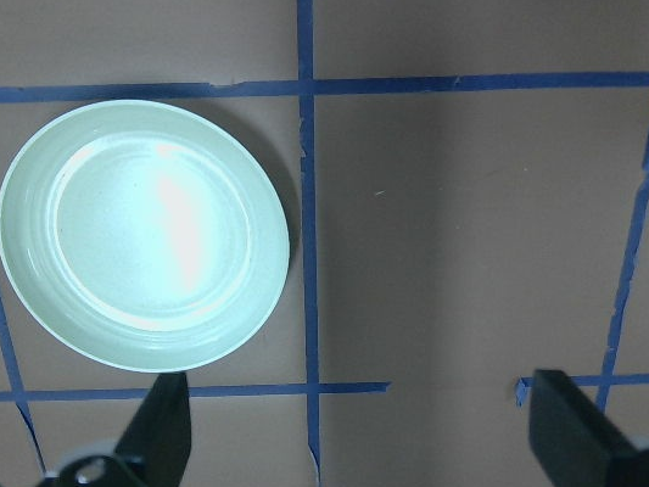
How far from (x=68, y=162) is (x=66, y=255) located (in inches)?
2.72

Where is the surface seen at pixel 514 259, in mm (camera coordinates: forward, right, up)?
(422, 140, -12)

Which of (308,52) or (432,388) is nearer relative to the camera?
(308,52)

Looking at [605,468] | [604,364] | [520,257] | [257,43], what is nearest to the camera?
[605,468]

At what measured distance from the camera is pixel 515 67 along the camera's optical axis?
1.225 ft

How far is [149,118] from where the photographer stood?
0.365 m

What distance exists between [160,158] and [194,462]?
0.264 metres

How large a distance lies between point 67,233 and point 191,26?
0.168 m

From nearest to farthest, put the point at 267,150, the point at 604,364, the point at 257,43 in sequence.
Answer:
1. the point at 257,43
2. the point at 267,150
3. the point at 604,364

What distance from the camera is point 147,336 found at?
42.6 cm

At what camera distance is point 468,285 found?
1.407 feet

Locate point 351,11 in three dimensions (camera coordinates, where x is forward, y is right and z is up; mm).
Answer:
(359, 17, 146)

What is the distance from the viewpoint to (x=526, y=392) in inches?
18.25

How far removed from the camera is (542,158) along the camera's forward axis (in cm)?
39.5

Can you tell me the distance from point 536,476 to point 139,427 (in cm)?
47.4

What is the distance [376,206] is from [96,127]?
0.638 feet

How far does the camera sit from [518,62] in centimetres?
37.2

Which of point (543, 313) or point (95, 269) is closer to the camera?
point (95, 269)

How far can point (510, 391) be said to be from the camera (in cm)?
46.4

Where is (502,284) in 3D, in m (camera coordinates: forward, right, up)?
(0.429, 0.133, -0.031)

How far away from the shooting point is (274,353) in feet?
1.462

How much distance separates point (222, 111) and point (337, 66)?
8.2 centimetres

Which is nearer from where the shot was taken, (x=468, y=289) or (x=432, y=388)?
(x=468, y=289)
